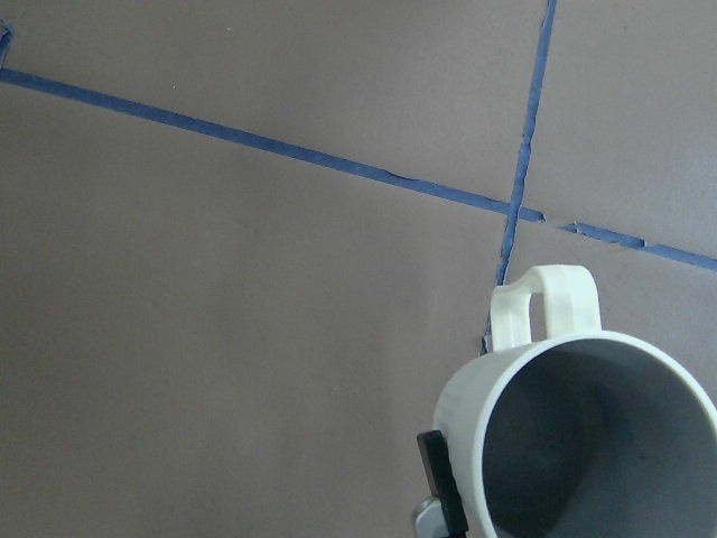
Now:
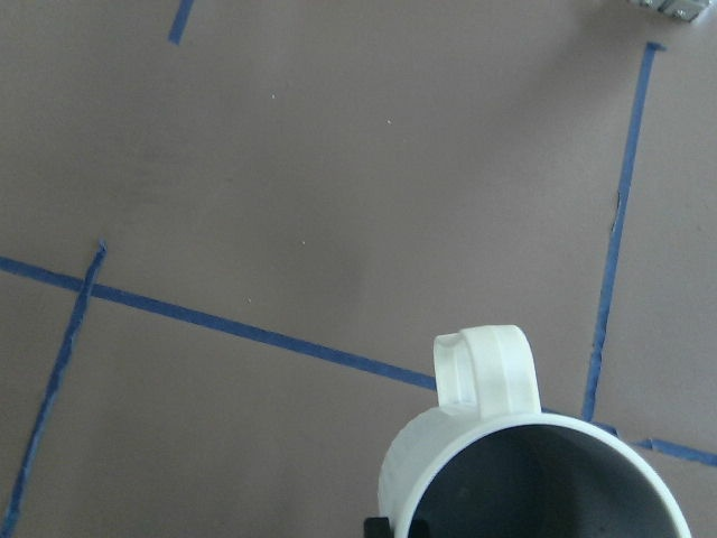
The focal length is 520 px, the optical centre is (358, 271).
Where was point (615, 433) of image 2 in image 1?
[542, 217]
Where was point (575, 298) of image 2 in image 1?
[506, 91]
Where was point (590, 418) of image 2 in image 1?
[520, 205]
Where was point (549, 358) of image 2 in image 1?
[480, 146]
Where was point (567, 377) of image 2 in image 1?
[497, 164]
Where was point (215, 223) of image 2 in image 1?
out of view
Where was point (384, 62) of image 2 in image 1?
out of view
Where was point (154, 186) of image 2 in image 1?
out of view
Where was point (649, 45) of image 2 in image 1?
out of view
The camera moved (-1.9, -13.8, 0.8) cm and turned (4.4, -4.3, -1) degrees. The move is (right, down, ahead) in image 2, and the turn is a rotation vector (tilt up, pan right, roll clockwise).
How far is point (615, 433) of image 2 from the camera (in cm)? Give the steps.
In image 1: (542, 217)
Lens distortion: small
Without the rotation = (542, 217) rotated by (-4.4, 4.3, 1) degrees = (587, 260)
Disparity in y = 260 − 433 = -173 px
Pixels from centre = 260 − 271 = -11 px
Depth = (focal length × move down − pixels from centre × move ahead) / disparity = (520 × (-13.8) − (-11) × 0.8) / (-173) = (-7176 − (-8.8)) / (-173) = -7167.2 / (-173) = 41.4 cm
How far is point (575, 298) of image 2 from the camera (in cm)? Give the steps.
In image 1: (506, 91)
Lens distortion: small
Without the rotation = (506, 91) rotated by (-4.4, 4.3, 1) degrees = (548, 134)
Disparity in y = 134 − 298 = -164 px
Pixels from centre = 134 − 271 = -137 px
Depth = (focal length × move down − pixels from centre × move ahead) / disparity = (520 × (-13.8) − (-137) × 0.8) / (-164) = (-7176 − (-109.6)) / (-164) = -7066.4 / (-164) = 43.1 cm
